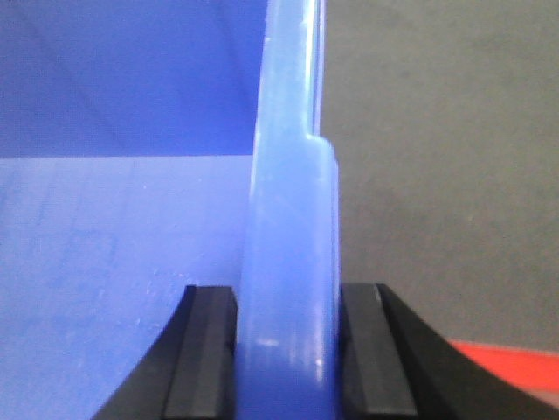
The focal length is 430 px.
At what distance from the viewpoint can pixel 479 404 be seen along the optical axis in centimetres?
6.4

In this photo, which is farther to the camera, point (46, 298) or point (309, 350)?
point (46, 298)

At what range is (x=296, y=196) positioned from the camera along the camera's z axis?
0.110 metres

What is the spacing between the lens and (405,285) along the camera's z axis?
42.3 centimetres

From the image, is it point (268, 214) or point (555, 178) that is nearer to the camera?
point (268, 214)

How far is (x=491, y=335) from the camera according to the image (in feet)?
1.290

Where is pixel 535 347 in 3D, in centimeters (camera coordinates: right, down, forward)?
(22.6, 13.4, 38.3)

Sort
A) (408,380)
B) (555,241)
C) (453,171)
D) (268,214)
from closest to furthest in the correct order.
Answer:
1. (408,380)
2. (268,214)
3. (555,241)
4. (453,171)

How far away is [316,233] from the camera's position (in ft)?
0.349

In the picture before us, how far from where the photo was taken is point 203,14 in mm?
218

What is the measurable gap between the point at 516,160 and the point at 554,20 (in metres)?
0.282

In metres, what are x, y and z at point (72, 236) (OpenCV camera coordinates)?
(-0.146, 0.029, 0.306)

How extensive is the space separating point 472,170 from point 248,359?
1.567ft

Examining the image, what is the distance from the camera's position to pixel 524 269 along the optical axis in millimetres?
426

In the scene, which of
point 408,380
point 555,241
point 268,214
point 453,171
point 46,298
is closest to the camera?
point 408,380

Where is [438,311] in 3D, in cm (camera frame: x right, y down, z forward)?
(15.0, 10.9, 40.8)

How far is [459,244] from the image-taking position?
0.446 metres

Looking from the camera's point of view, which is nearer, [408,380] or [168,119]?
[408,380]

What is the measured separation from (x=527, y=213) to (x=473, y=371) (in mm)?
456

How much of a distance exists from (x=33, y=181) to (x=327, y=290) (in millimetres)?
306

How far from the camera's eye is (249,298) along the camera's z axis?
0.099m

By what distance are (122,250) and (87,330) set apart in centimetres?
5.4

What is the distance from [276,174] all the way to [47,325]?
0.788 feet
